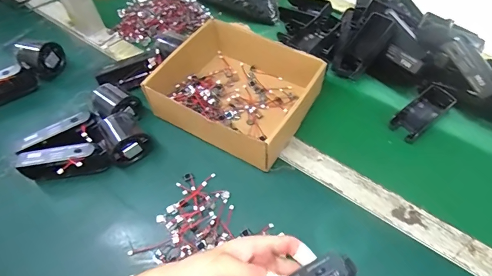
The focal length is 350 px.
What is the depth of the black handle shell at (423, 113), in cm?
53.3
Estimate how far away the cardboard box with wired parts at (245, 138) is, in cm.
53.4
